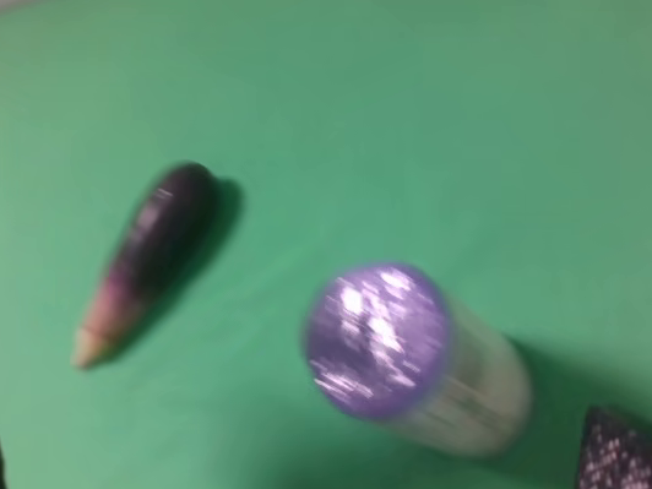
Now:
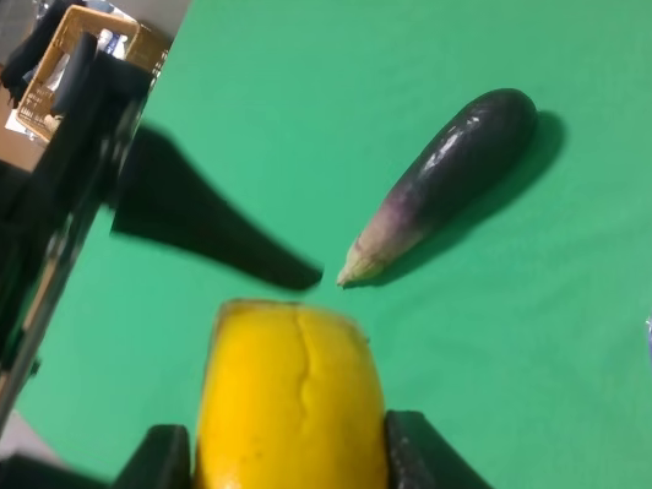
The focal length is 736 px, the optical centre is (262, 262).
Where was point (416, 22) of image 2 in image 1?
[107, 115]
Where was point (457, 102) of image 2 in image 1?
[154, 181]
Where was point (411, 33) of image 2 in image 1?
[105, 125]
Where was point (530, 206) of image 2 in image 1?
[226, 261]
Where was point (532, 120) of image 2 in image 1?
[213, 187]
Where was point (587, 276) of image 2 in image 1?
[278, 311]
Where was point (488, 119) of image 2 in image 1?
[174, 190]
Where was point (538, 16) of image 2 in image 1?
[205, 100]
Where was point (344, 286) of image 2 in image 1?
[82, 369]
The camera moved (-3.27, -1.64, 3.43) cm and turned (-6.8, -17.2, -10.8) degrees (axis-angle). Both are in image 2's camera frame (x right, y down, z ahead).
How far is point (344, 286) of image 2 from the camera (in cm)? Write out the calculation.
Same point in image 1: (82, 369)
Lens distortion: small
With the camera's turn undone = (82, 369) rotated by (6.8, 17.2, 10.8) degrees = (298, 265)
Parallax in x = 298 − 344 = -46 px
Pixels from centre = 298 − 262 = 36 px
Depth = (focal length × move right − pixels from centre × move ahead) / parallax = (736 × (-3.27) − 36 × 3.43) / (-46) = (-2406.72 − 123.48) / (-46) = -2530.2 / (-46) = 55.0 cm
